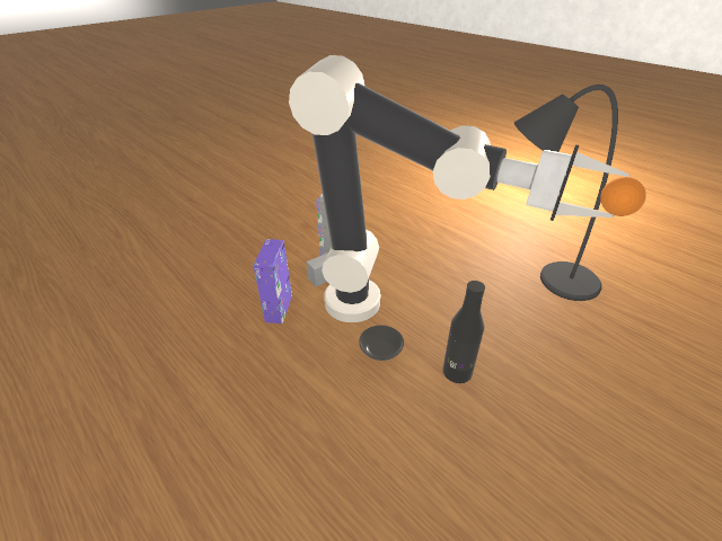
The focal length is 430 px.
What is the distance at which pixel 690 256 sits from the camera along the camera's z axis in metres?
1.17

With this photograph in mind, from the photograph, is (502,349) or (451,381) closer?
(451,381)

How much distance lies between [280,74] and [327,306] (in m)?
2.10

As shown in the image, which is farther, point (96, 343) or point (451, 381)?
point (96, 343)

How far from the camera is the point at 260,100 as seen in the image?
2.22 m

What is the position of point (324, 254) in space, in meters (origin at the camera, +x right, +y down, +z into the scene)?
(-0.097, -0.043, 1.130)

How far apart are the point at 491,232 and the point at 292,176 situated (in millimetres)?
733

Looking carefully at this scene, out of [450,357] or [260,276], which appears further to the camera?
[260,276]

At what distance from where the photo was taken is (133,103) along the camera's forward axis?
2200 millimetres

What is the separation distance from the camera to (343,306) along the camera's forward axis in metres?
0.97

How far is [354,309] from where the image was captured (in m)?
0.96

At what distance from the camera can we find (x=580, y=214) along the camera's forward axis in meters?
0.74

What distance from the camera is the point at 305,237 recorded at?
1.25 meters

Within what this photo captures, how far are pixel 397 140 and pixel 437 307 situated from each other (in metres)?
0.43

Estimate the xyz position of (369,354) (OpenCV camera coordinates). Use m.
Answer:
(0.018, 0.177, 0.897)

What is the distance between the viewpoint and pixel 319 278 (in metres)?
1.07

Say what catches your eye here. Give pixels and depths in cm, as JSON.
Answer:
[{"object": "bowl", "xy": [381, 343], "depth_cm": 92.6}, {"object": "box", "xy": [273, 281], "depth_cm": 89.6}, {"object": "bottle", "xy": [465, 336], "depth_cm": 76.4}]

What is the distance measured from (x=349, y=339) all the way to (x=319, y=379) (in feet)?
0.39
